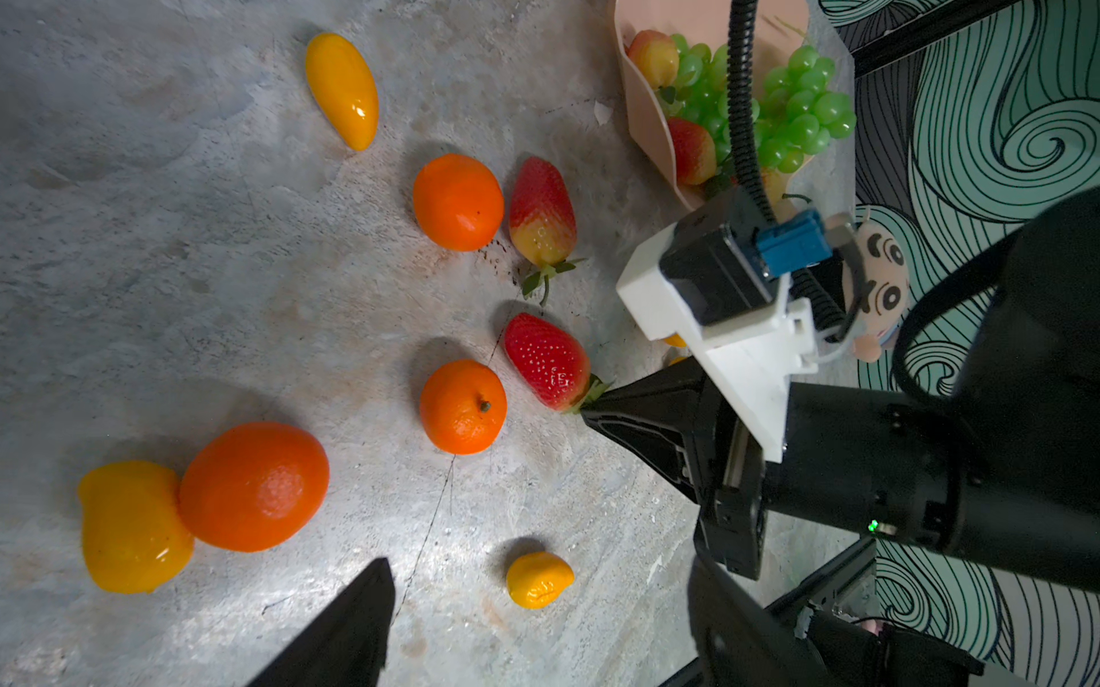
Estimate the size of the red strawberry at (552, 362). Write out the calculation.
Physical size ≈ 6.1 cm
Edges: (518, 314), (581, 404)
Apparent size = √((581 − 518)² + (404 − 314)²) = 110 px
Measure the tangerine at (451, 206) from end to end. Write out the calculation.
Physical size ≈ 4.1 cm
Edges: (417, 221), (499, 186)
Apparent size = √((499 − 417)² + (221 − 186)²) = 89 px
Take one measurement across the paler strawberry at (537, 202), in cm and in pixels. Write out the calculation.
Physical size ≈ 6.2 cm
Edges: (528, 159), (553, 275)
Apparent size = √((553 − 528)² + (275 − 159)²) = 119 px
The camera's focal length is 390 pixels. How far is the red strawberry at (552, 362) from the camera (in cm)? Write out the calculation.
Depth = focal length × physical size / apparent size = 390 × 6.1 / 110 = 21.6 cm
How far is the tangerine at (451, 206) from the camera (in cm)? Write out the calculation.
Depth = focal length × physical size / apparent size = 390 × 4.1 / 89 = 18.0 cm
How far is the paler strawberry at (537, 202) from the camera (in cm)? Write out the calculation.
Depth = focal length × physical size / apparent size = 390 × 6.2 / 119 = 20.3 cm
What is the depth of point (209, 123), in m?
0.145
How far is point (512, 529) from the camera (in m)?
0.220
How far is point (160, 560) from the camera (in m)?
0.121
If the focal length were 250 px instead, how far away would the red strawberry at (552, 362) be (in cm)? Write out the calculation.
Depth = focal length × physical size / apparent size = 250 × 6.1 / 110 = 13.9 cm
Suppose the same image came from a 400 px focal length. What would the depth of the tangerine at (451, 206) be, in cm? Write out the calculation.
Depth = focal length × physical size / apparent size = 400 × 4.1 / 89 = 18.4 cm
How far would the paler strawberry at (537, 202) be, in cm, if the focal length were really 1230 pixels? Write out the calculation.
Depth = focal length × physical size / apparent size = 1230 × 6.2 / 119 = 64.1 cm
